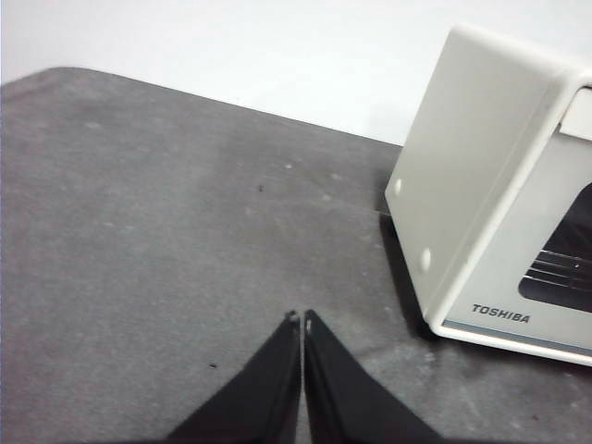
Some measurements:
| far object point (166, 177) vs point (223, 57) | point (223, 57) |
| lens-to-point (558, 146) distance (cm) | 21.8 |
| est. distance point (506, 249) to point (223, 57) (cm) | 52.8 |
